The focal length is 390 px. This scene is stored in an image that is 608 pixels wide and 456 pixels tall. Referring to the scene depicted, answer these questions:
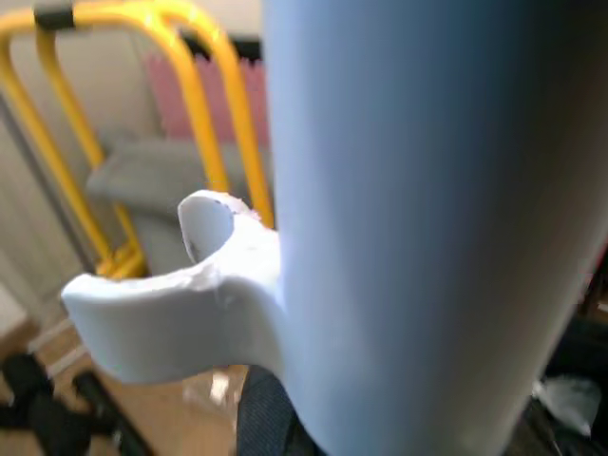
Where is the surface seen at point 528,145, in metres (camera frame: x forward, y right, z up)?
(0.063, 0.036, 0.013)

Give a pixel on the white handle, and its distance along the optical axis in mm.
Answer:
(418, 218), 68 mm

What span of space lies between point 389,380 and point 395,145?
0.051 m

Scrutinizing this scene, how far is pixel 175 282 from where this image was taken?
6.1 cm

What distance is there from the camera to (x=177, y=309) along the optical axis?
61 mm

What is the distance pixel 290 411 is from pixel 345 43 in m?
0.062

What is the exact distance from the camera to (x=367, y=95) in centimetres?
6.3

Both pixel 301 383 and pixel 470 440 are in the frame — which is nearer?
pixel 301 383

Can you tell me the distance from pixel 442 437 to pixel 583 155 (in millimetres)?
69

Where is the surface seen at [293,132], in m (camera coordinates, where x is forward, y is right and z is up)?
(0.067, -0.002, 0.016)

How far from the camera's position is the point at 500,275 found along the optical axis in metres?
0.074

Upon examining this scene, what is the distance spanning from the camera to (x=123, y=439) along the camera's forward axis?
76.6 centimetres

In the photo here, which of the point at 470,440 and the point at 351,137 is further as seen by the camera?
the point at 470,440

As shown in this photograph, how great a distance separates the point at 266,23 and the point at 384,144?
26mm

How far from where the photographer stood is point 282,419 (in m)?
0.067

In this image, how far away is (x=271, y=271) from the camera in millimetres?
63

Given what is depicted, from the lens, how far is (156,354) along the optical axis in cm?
6.4
